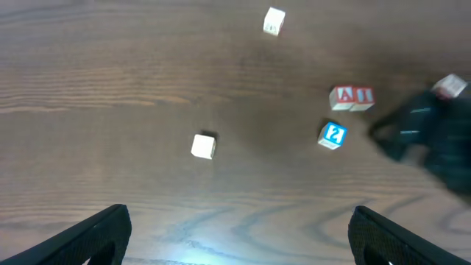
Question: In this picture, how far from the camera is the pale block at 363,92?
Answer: roughly 15.2 inches

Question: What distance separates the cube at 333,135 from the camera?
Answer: roughly 14.5 inches

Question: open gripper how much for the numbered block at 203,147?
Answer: roughly 1.4 inches

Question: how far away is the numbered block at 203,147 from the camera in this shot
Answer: roughly 14.6 inches

